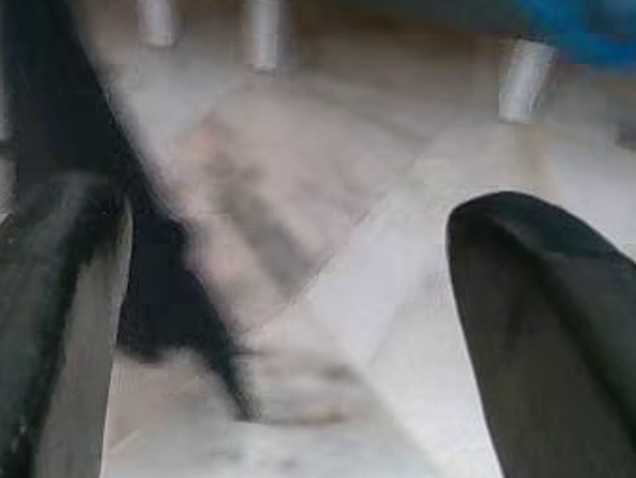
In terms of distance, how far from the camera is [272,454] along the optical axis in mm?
842

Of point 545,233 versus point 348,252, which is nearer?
point 545,233

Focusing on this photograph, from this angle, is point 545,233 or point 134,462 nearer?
point 545,233

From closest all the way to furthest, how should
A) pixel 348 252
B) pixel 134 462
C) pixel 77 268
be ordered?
pixel 77 268 < pixel 134 462 < pixel 348 252

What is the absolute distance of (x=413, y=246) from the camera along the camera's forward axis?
3.364 feet

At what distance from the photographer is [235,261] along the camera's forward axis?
995 millimetres

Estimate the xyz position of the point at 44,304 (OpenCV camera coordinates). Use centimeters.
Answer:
(-2.4, 0.6, 6.6)

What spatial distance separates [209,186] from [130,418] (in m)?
0.356

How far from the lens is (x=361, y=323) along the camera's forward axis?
94.9 cm

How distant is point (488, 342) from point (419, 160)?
104.6 cm

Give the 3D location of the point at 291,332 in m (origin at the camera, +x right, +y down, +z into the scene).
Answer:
(-0.033, 0.112, 0.935)

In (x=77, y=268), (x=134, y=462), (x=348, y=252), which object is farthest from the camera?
(x=348, y=252)

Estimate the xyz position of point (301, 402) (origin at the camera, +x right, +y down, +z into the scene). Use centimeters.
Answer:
(-2.0, 18.2, 88.1)

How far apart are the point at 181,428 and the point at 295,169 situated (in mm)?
415

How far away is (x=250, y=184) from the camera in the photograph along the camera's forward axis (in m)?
1.080

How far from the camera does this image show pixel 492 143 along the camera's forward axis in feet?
3.802

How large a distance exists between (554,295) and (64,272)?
0.047 meters

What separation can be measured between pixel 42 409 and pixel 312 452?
816 millimetres

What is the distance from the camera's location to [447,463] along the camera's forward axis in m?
0.850

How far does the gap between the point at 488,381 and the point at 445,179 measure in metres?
1.025

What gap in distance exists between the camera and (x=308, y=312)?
3.127 feet

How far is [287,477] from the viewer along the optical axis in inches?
32.64
